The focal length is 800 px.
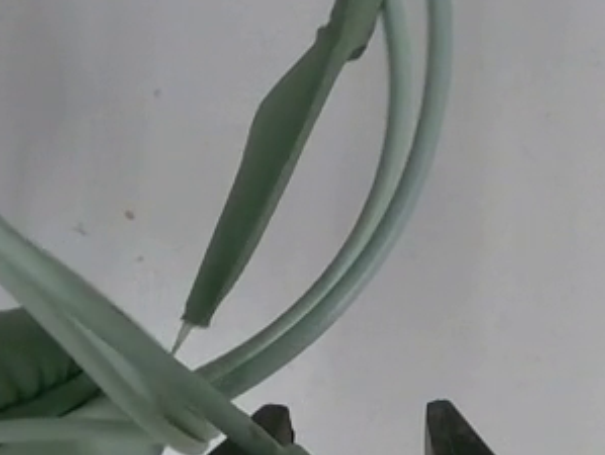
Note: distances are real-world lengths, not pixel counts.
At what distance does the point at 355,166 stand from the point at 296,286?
0.274ft

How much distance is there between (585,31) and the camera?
57.2 cm

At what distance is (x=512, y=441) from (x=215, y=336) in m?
0.220

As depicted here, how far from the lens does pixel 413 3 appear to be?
524mm

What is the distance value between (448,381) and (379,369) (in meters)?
0.051

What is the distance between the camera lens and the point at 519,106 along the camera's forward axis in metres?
0.548

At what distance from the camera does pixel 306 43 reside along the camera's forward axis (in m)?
0.498

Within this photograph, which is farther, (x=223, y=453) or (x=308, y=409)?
(x=308, y=409)

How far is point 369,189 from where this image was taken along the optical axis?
1.656ft

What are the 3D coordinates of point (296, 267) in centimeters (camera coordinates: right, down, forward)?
(-0.3, 2.5, 48.5)

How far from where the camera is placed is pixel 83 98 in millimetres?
452

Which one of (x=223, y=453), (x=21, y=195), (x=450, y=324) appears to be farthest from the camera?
(x=450, y=324)

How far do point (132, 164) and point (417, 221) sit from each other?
0.179 meters

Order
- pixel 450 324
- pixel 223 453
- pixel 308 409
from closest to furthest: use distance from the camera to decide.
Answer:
1. pixel 223 453
2. pixel 308 409
3. pixel 450 324

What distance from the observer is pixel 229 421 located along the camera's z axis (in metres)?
0.127

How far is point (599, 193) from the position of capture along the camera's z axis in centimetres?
56.7

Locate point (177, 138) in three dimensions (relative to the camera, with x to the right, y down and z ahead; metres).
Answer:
(-0.069, -0.049, 0.467)

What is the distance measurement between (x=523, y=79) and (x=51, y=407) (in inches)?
18.68

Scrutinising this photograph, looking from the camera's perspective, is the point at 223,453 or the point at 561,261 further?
the point at 561,261

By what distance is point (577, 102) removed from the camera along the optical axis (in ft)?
1.855

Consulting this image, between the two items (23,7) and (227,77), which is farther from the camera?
(227,77)

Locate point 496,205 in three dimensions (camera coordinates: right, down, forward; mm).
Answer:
(131, -15, 536)

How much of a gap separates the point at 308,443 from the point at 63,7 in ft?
0.916
